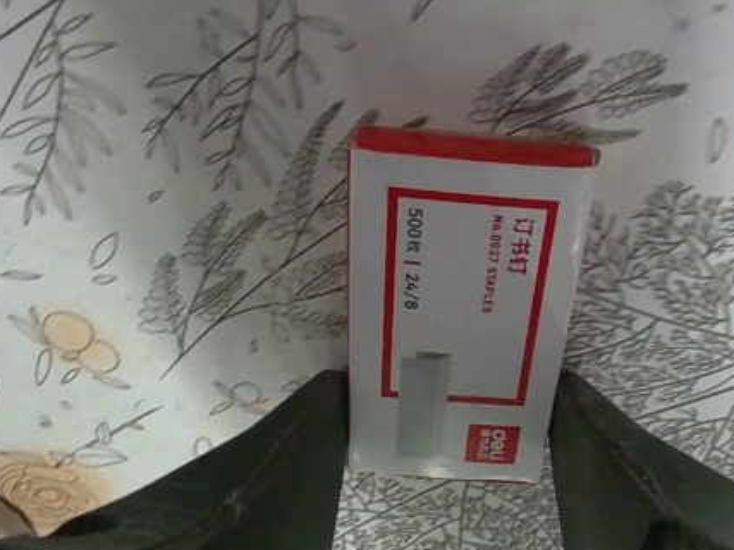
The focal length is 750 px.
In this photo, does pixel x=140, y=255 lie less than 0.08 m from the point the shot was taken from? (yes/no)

No

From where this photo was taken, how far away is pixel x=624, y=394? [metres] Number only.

0.147

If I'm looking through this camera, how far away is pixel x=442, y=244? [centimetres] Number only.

12.6

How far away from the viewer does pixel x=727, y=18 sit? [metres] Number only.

0.109

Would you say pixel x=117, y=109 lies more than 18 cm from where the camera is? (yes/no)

No

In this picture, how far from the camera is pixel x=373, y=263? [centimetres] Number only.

12.9

